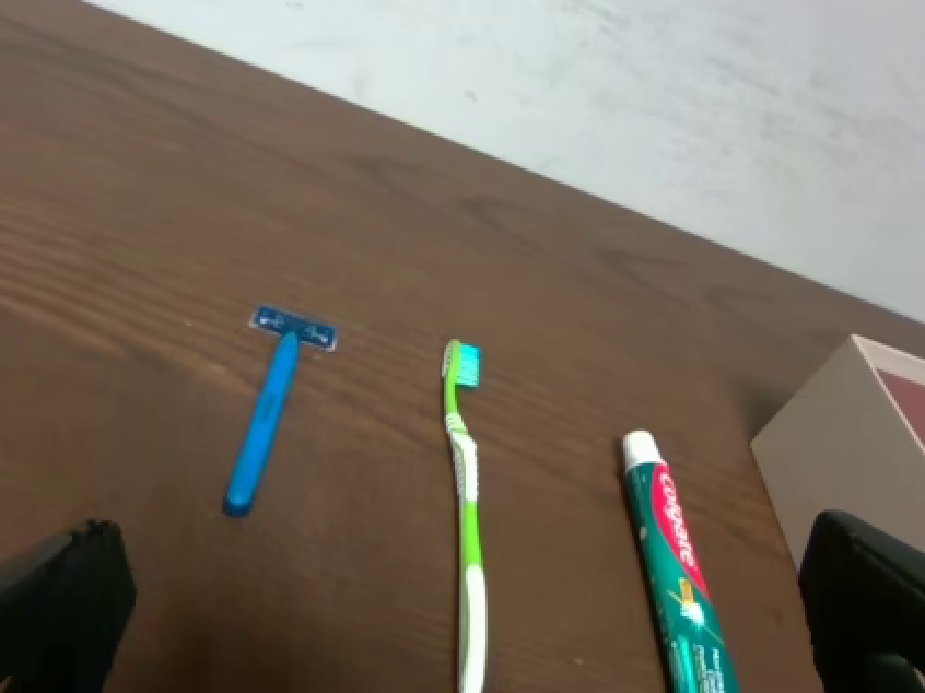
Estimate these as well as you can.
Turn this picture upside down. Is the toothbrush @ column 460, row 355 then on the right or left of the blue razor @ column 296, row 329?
left
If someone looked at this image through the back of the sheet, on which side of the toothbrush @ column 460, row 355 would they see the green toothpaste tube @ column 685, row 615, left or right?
left
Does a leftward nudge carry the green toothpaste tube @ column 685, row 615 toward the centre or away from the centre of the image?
toward the centre
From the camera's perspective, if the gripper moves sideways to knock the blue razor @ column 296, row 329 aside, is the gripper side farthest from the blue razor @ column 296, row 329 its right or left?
right
